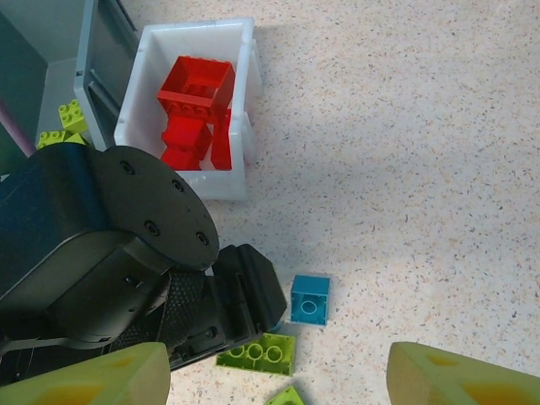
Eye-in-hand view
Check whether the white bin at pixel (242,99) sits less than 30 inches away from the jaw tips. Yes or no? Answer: Yes.
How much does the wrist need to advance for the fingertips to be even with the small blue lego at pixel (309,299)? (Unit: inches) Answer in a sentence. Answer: The approach depth from the fingertips to the small blue lego at pixel (309,299) is about 7.5 inches.
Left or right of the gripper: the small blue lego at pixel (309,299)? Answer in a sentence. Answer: To grasp the small blue lego at pixel (309,299), the jaws have to slide right.
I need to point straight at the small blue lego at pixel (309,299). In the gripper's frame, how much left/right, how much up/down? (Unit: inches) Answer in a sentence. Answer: In gripper coordinates, pointing the fingers straight at the small blue lego at pixel (309,299) calls for a shift of 1.2 inches right and 5.1 inches down.
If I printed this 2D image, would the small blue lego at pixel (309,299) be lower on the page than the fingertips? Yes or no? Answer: No.
